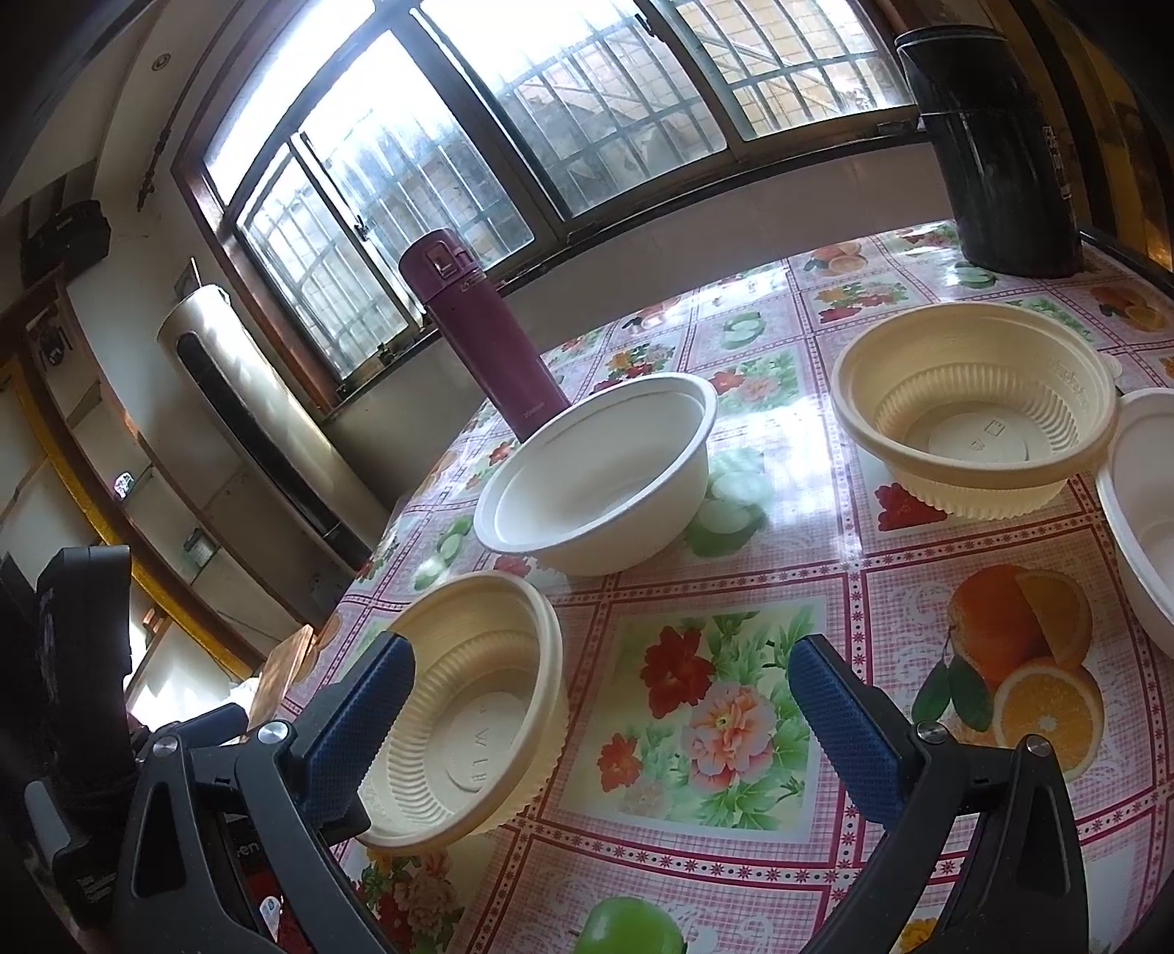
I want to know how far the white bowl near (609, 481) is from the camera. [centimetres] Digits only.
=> 30.0
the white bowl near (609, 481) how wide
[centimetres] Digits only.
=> 11.9
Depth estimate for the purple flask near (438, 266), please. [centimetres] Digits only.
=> 31.7
